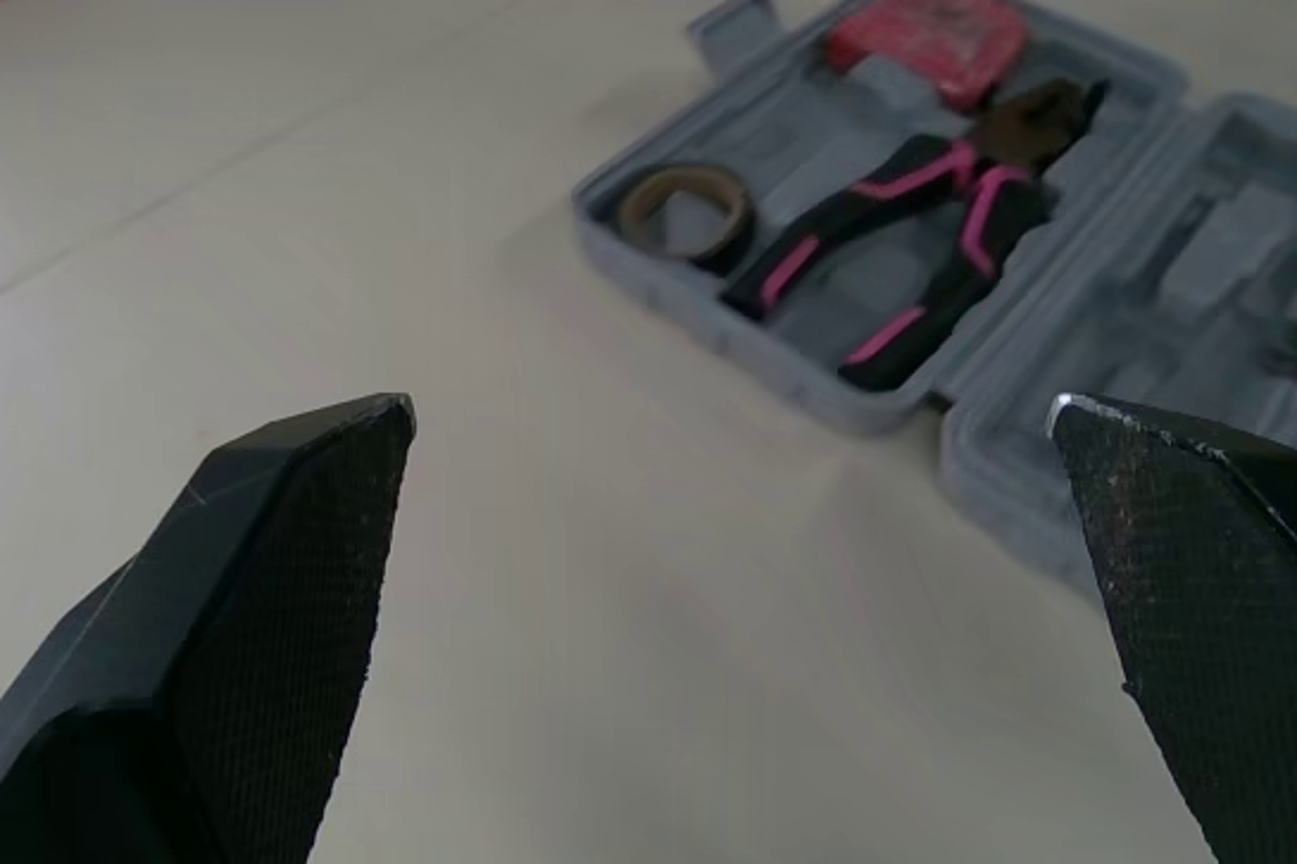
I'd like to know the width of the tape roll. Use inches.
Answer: 1.6 inches
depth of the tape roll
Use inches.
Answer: 11.3 inches
